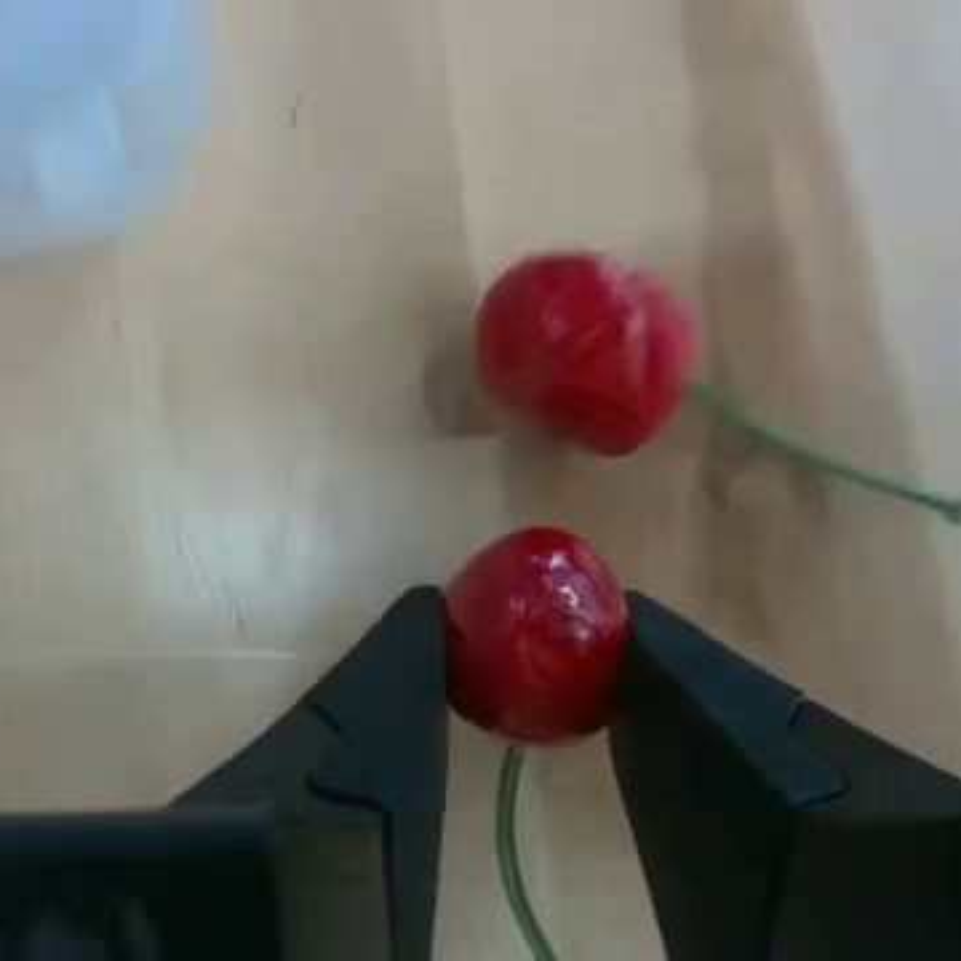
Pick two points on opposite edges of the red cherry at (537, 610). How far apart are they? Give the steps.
True size ~ 2.4 cm
Edge pixels: (533, 527), (544, 742)
Apparent size = sqrt((544 - 533)**2 + (742 - 527)**2) = 215 px
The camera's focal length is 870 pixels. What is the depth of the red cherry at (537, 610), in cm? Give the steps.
Depth = focal length * true size / apparent size = 870 * 2.4 / 215 = 9.7 cm
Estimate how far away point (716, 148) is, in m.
0.126
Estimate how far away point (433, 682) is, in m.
0.082
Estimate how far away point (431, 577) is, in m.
0.119
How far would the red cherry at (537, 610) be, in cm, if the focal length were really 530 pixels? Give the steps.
Depth = focal length * true size / apparent size = 530 * 2.4 / 215 = 5.9 cm
